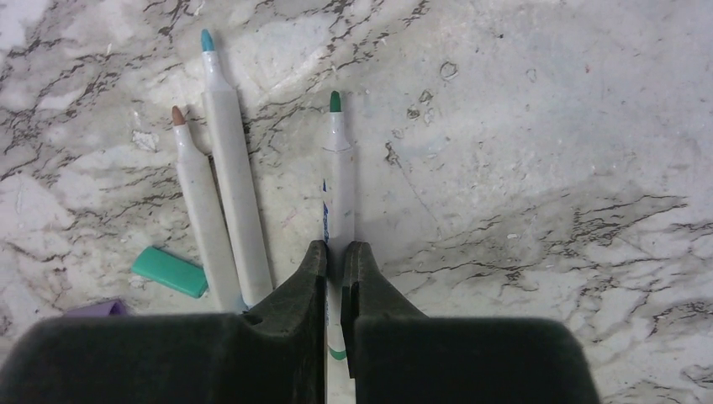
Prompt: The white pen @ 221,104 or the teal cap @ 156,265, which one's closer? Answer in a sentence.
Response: The closer one is the white pen.

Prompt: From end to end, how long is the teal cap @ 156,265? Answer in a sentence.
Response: I'd guess 3.1 cm.

